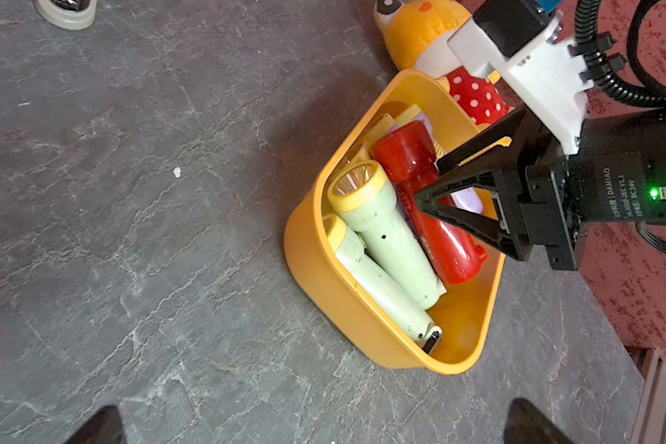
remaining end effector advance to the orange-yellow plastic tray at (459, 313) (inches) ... 7.8
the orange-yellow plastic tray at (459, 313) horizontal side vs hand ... right
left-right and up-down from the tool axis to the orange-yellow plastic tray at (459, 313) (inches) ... 4.5 right, 6.1 down
